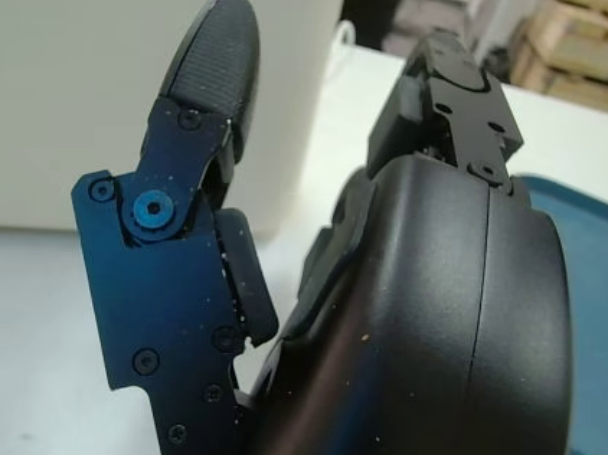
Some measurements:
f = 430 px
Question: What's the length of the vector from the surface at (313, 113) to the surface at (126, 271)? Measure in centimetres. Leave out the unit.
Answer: 15.3

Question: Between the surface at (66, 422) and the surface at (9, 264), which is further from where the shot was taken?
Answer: surface at (9, 264)

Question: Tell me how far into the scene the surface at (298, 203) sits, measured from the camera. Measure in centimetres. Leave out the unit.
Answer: 28.3

